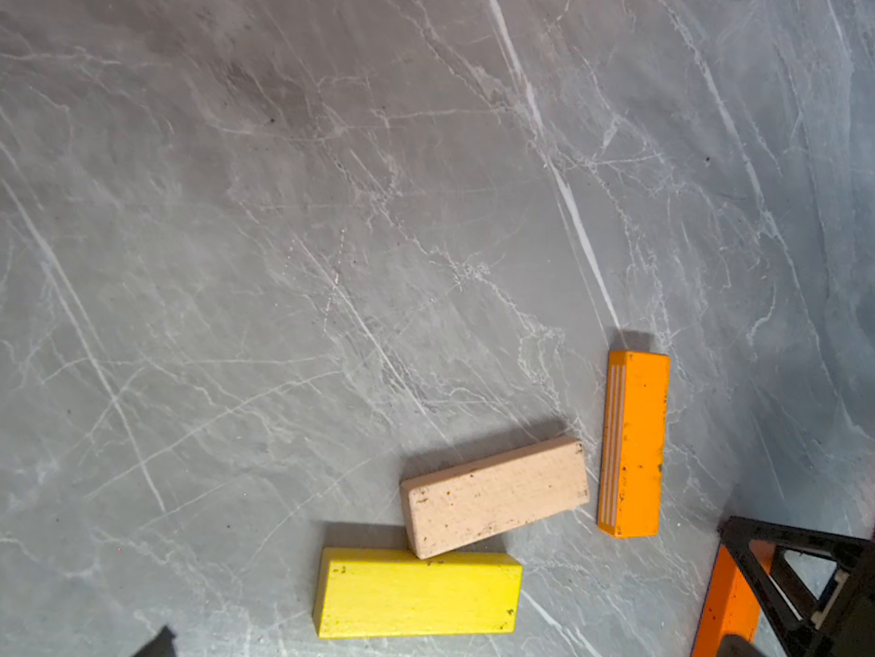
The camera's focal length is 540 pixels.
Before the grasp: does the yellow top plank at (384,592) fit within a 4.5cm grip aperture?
yes
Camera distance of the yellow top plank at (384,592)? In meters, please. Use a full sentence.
The yellow top plank at (384,592) appears at a camera distance of 0.219m.
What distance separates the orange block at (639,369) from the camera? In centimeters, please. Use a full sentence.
Seen from the camera, the orange block at (639,369) lies at a depth of 26.9cm.
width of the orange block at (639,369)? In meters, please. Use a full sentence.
The estimated width of the orange block at (639,369) is 0.031m.
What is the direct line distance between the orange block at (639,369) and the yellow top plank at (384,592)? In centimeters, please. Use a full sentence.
The estimated distance from the yellow top plank at (384,592) to the orange block at (639,369) is 15.7cm.
